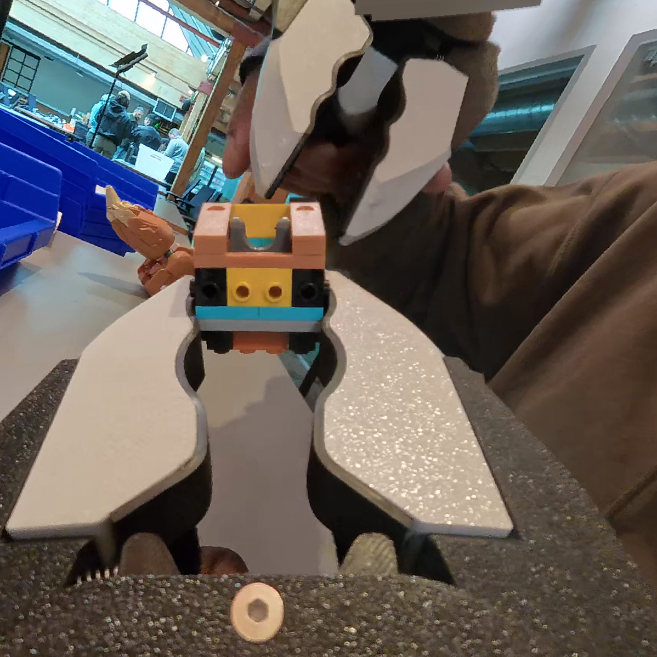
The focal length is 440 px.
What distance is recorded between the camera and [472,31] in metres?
0.186

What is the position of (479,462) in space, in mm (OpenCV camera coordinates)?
(23, 21, 77)

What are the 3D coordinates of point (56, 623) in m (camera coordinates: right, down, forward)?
(-0.031, 0.033, 0.046)

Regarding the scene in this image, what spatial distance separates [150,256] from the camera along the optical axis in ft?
1.636

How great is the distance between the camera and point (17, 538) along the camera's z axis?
2.22 inches

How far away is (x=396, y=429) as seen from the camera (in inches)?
3.17

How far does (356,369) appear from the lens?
9.2 cm

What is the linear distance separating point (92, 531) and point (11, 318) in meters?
0.325

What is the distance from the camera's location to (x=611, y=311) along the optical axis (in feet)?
1.077

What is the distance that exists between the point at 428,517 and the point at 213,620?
3.3 cm

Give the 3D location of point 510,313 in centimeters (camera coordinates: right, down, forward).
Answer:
(14.0, -1.4, 38.6)

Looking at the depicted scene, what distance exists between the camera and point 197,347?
0.100 meters

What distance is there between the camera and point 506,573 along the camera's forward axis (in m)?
0.063

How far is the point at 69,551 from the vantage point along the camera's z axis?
56 mm
